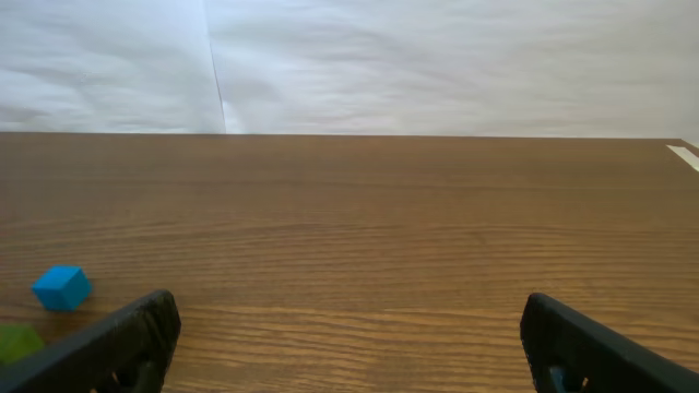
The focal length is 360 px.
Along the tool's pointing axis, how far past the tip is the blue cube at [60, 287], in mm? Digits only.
151
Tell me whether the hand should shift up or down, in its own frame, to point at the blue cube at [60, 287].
down
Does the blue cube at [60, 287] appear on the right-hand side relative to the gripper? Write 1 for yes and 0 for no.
0
